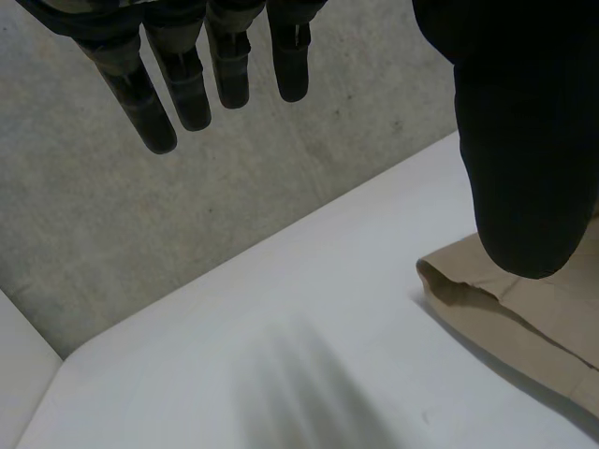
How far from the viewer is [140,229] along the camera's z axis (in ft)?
2.15

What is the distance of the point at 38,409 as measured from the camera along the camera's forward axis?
1.668 feet

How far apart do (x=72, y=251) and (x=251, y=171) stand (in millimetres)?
341

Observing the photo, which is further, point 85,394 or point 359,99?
point 359,99

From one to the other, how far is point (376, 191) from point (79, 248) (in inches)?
21.38

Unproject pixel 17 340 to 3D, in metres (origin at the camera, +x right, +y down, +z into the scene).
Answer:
(-0.438, 0.176, 0.563)

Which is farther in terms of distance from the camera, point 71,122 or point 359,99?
point 359,99

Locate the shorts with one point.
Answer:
(506, 318)

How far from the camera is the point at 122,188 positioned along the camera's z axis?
2.075ft

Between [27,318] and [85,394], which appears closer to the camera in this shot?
[85,394]

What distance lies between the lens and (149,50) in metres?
0.60

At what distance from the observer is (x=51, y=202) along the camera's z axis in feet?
1.99

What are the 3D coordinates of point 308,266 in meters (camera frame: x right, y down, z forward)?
(0.012, 0.058, 0.556)

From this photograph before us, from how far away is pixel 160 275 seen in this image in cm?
68.2

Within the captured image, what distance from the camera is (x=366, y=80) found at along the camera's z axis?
28.67 inches

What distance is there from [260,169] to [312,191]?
4.47 inches

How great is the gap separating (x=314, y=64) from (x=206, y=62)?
0.649ft

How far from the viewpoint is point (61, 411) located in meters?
0.47
